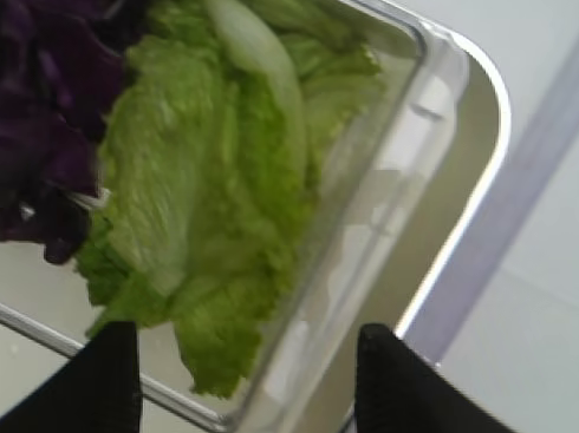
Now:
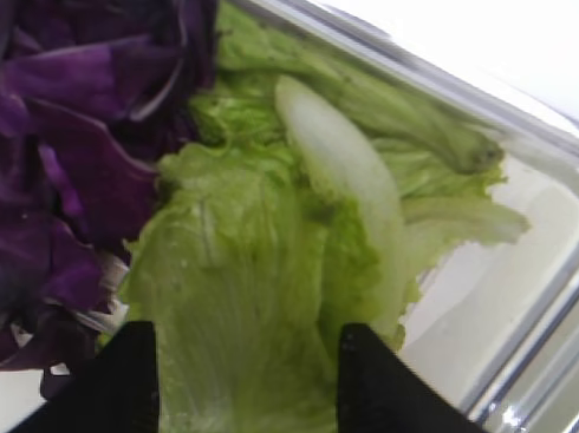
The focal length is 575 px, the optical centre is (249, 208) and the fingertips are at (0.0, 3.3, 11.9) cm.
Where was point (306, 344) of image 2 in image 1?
[237, 192]
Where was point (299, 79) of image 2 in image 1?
out of view
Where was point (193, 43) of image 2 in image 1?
out of view
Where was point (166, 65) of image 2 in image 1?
out of view
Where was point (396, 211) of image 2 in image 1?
[294, 81]
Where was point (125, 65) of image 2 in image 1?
out of view
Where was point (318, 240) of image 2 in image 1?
[242, 108]
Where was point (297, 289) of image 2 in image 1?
[229, 147]
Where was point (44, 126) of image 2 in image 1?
[43, 27]
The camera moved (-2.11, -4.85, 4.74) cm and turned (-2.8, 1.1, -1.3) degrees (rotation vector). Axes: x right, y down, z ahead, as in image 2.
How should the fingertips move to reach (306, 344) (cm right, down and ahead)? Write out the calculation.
Match in image 1: (237, 192)
Lens distortion: small
With the camera's turn undone = (237, 192) rotated by (2.8, -1.1, 1.3) degrees = (227, 163)
Parallax in y = 163 - 344 = -181 px
Pixels from centre = 163 - 208 = -45 px
Depth = (focal length * move down - pixels from centre * move ahead) / parallax = (575 * (-4.85) - (-45) * 4.74) / (-181) = (-2788.75 - (-213.3)) / (-181) = -2575.45 / (-181) = 14.2 cm
Right of the camera = (x - centre x) * depth / focal length = (306 - 249) * 14.2 / 575 = 1.4 cm
Down from the camera = (y - centre y) * depth / focal length = (344 - 208) * 14.2 / 575 = 3.4 cm
Offset = (right, down, depth) - fingertips = (1.4, 3.4, 14.2) - (0.0, 3.3, 11.9) = (1.4, 0.1, 2.3) cm
Between the fingers? no
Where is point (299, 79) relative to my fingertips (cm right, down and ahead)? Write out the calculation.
Match in image 1: out of view, so can't triangulate
Depth ~ 12.9 cm
Right of the camera = (x - centre x) * depth / focal length = (299 - 249) * 12.9 / 575 = 1.1 cm
Down from the camera = (y - centre y) * depth / focal length = (79 - 208) * 12.9 / 575 = -2.9 cm
Offset = (right, down, depth) - fingertips = (1.1, -2.9, 12.9) - (0.0, 3.3, 11.9) = (1.1, -6.2, 1.0) cm
Between the fingers? no
